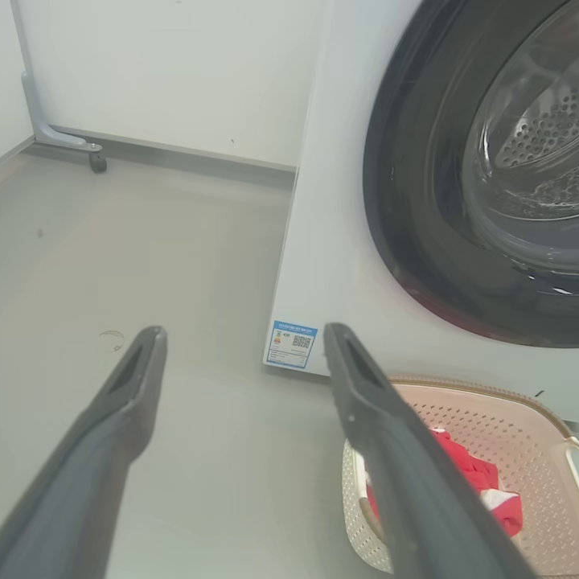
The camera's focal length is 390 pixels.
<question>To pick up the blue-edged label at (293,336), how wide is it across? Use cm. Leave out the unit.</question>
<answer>7</answer>
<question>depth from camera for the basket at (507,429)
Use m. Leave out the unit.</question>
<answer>0.56</answer>
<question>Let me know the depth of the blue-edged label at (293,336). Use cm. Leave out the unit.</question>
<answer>62</answer>
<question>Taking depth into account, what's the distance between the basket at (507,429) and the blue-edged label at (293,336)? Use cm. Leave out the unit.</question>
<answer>34</answer>
